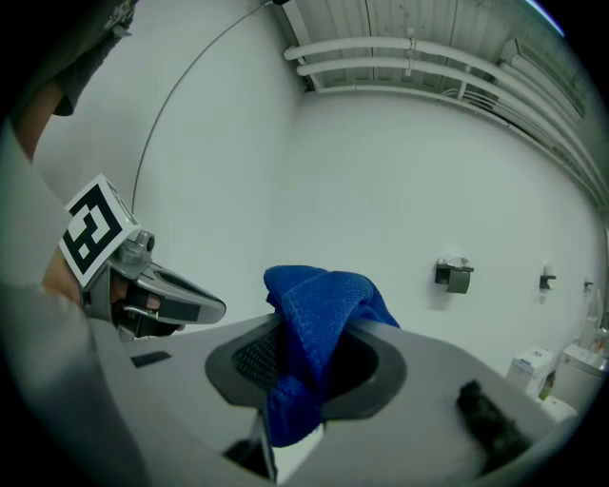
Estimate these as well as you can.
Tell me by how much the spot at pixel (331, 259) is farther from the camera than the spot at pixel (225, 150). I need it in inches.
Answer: About 10.1 inches
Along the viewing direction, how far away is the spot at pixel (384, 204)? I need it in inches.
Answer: About 29.0 inches
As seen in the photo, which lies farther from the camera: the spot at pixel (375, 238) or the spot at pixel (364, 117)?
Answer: The spot at pixel (364, 117)
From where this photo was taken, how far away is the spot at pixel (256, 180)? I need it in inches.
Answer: About 30.3 inches
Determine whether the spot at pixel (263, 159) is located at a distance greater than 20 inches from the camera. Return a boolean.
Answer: True
